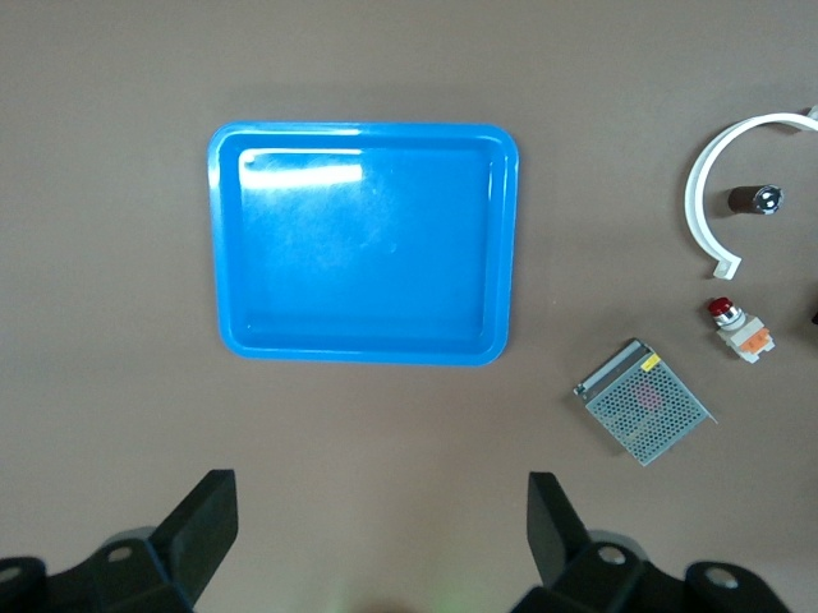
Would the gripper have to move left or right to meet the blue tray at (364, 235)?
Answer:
left
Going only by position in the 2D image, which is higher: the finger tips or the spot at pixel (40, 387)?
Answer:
the spot at pixel (40, 387)
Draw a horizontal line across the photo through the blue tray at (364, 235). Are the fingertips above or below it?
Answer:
below
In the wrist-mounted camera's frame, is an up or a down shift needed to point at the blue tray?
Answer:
up
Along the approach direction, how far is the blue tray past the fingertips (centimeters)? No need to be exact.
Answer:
42
